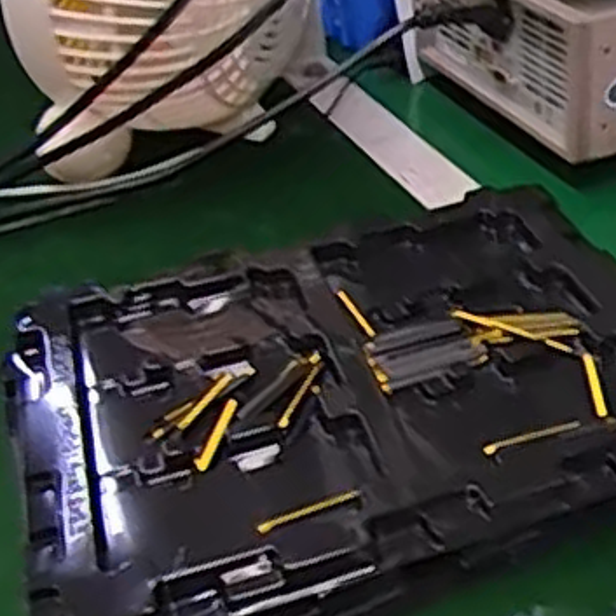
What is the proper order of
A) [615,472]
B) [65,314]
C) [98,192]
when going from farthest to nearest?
[98,192]
[65,314]
[615,472]

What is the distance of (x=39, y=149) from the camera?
0.577 m

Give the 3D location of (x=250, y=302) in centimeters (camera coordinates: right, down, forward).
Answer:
(-2.7, -0.3, 51.6)

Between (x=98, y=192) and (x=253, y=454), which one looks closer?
(x=253, y=454)

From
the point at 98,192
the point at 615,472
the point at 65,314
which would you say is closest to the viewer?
the point at 615,472

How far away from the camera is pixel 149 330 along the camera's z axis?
0.518 m

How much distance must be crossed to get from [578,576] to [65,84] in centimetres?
40.4

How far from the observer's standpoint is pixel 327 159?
0.664m

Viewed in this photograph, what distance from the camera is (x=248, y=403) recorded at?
1.426 feet

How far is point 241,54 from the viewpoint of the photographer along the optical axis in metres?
0.613

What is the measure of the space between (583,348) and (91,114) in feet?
0.972

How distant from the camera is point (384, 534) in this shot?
0.373 m

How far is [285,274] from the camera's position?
513 mm

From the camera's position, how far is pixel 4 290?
578 millimetres

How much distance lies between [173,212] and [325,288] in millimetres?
154

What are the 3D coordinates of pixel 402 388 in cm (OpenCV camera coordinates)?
(3.9, 3.3, 43.6)

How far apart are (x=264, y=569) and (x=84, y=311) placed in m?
0.191

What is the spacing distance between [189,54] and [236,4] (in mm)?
41

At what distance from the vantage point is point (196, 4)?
0.582 metres

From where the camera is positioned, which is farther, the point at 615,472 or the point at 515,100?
the point at 515,100

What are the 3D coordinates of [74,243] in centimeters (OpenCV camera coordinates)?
(-13.5, -3.8, 62.7)

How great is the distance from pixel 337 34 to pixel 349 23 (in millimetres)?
16
